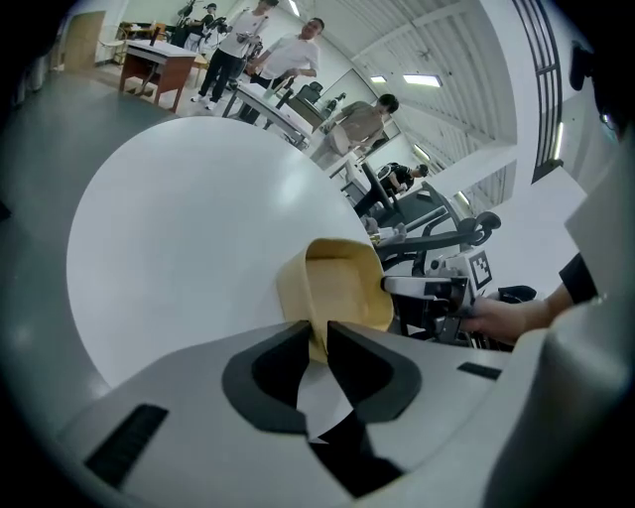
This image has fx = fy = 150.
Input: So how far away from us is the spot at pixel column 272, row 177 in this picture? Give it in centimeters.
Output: In camera coordinates, the spot at pixel column 272, row 177 has a depth of 22.7 centimeters.
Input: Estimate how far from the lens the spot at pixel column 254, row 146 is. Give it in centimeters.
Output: The spot at pixel column 254, row 146 lies at roughly 22.1 centimeters from the camera.
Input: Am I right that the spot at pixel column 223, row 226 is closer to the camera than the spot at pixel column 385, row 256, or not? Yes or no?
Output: yes
